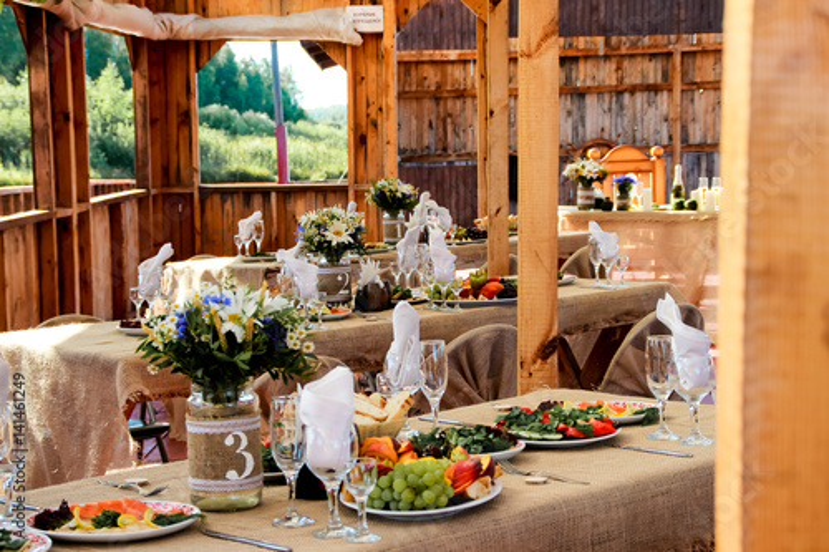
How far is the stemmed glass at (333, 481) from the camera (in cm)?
180.1
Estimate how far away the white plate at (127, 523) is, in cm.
179.2
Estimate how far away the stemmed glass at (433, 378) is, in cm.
244.1
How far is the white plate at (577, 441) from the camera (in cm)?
238.3
